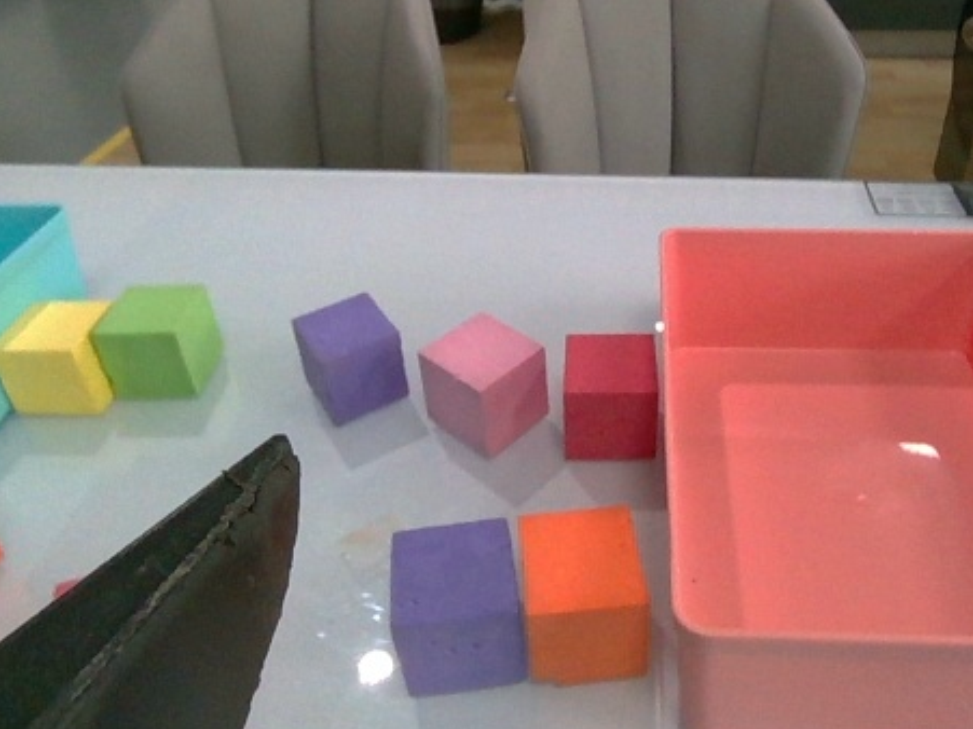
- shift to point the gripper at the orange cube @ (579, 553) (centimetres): left: 1, down: 26
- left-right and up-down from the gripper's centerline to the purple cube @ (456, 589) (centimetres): left: 7, down: 26
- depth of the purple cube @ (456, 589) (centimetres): 41
